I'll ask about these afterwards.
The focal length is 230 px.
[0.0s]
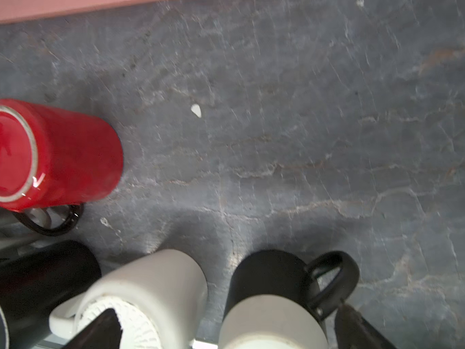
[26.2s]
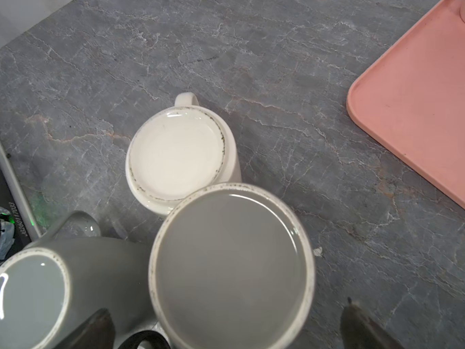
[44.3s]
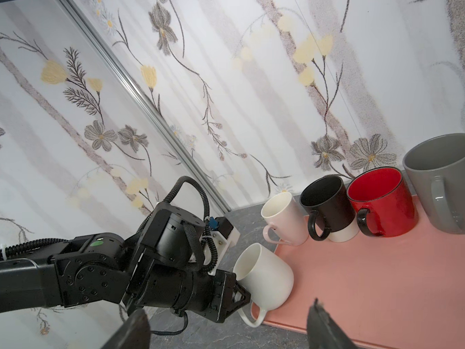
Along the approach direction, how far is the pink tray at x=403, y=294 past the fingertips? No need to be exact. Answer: 16 centimeters.
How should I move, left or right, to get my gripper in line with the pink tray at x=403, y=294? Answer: Right.
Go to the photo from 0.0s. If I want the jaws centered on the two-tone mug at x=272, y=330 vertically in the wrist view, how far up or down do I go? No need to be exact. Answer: Down 4 centimeters.
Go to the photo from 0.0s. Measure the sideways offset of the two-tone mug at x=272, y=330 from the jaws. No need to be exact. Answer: Right 3 centimeters.
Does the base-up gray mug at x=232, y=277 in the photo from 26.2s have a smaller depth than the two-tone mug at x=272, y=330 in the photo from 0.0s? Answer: Yes.
